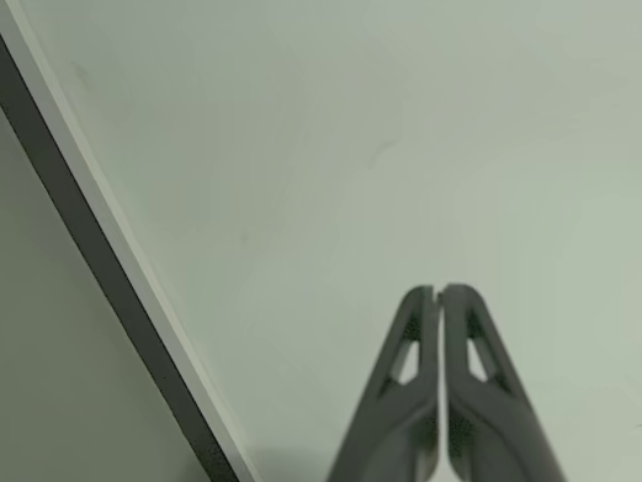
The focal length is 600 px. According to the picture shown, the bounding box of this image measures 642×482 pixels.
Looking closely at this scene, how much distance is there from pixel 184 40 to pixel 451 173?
0.912 feet

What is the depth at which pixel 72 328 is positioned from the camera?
0.70 m

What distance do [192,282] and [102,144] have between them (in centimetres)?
17.6

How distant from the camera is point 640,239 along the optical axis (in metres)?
0.56

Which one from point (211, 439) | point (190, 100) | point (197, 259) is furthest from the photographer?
point (211, 439)

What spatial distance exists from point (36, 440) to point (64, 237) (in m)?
0.21

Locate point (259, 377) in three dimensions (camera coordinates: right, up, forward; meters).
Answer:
(-0.074, -0.172, 0.775)

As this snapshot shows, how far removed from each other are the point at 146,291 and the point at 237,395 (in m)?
0.18

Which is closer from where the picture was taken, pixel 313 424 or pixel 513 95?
pixel 513 95

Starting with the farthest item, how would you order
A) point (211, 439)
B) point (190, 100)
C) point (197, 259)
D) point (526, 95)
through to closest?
point (211, 439) → point (197, 259) → point (190, 100) → point (526, 95)

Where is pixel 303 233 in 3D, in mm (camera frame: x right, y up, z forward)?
(-16, 8, 655)

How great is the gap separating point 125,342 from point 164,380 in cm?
7.4

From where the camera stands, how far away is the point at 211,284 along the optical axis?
71.9 centimetres

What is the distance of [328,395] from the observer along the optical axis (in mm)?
761

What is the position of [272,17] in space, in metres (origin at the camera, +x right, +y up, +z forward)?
(-0.041, 0.199, 0.554)

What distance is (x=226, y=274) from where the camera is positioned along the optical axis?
0.71 meters

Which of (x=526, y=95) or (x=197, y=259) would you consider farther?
(x=197, y=259)

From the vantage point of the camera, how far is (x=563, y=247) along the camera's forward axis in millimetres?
587

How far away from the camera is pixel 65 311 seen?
2.293 ft

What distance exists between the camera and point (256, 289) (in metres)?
0.71

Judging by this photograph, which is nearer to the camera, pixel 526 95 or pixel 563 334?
pixel 526 95

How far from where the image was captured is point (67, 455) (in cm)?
66.8

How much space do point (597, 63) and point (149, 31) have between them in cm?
40.7
